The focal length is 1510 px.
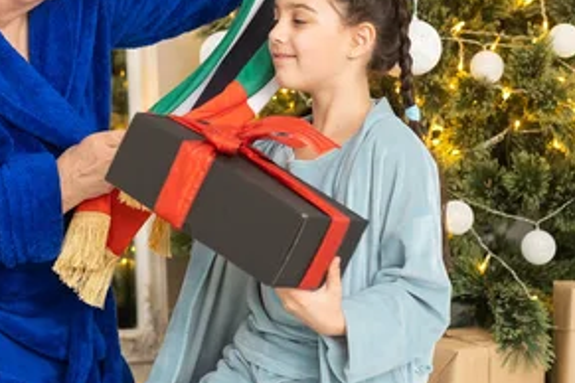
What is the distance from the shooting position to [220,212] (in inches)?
80.7

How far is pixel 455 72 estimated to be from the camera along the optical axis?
3.06 m

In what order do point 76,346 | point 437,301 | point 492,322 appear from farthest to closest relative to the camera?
point 492,322 > point 76,346 > point 437,301

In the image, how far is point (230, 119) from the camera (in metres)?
2.35

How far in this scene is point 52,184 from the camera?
7.68 feet

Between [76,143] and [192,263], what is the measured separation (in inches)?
11.0

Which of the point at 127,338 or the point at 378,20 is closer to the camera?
the point at 378,20

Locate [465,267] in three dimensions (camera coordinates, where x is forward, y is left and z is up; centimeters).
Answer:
(301, -35, -15)

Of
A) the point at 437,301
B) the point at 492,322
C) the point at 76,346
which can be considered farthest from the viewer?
the point at 492,322

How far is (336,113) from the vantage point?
2.35 meters

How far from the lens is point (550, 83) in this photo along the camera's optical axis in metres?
2.98

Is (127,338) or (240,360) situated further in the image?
(127,338)

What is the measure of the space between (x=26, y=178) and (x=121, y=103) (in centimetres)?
133

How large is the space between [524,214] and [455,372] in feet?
1.51

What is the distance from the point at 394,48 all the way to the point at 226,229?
1.63 ft

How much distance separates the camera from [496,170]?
10.1 feet

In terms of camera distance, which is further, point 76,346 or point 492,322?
point 492,322

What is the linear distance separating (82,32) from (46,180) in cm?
38

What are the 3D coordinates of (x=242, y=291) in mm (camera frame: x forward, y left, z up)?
(2435, 73, -160)

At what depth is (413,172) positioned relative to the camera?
2214mm

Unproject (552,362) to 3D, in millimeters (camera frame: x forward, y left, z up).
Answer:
(2997, -521, -336)

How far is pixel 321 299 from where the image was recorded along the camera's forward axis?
2.06 meters

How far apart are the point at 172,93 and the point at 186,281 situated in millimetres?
379
